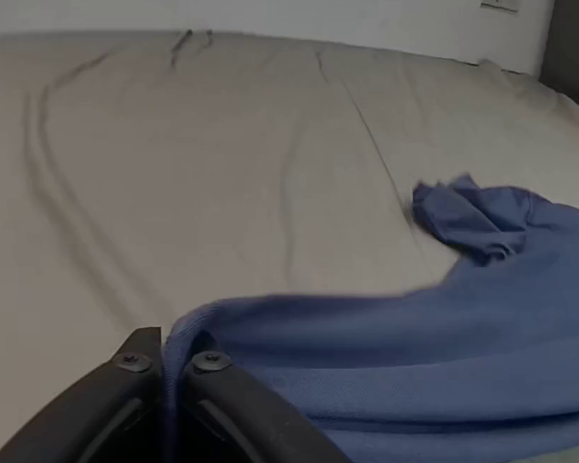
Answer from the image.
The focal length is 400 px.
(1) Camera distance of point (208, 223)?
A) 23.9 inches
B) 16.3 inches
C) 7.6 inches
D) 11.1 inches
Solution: B)
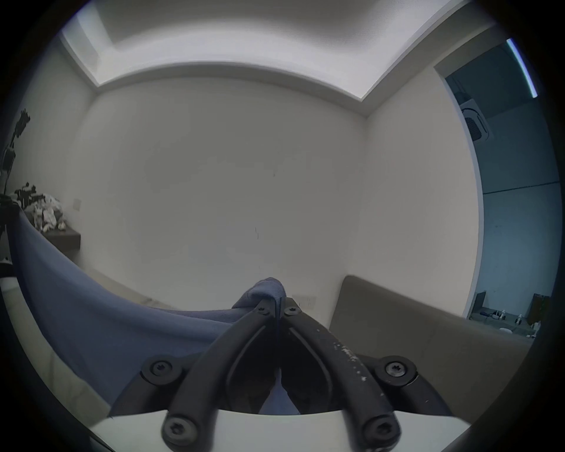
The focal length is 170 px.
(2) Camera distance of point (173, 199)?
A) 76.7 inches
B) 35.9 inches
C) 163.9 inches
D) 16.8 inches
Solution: B)
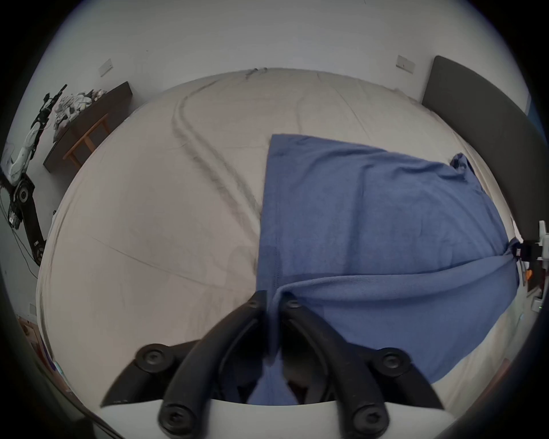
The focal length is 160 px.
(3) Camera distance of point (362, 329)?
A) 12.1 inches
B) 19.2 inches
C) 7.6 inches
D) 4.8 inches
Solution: D)
